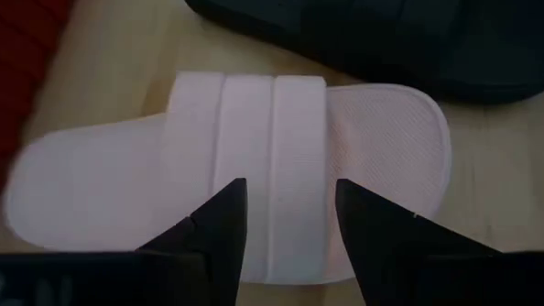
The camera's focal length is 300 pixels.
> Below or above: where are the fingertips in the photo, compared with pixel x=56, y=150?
below
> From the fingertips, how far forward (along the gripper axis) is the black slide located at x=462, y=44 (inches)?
2.2
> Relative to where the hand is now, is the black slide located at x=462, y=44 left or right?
right
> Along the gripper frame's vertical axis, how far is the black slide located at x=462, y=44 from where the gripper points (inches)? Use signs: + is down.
-2.1
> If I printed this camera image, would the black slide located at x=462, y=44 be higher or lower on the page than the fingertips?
higher
